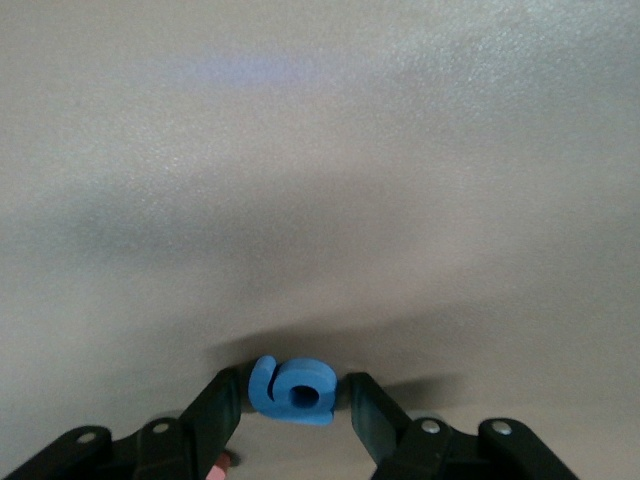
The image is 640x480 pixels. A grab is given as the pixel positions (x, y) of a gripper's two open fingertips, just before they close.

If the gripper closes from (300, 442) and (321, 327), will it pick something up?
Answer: Yes

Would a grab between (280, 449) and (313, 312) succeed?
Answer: Yes

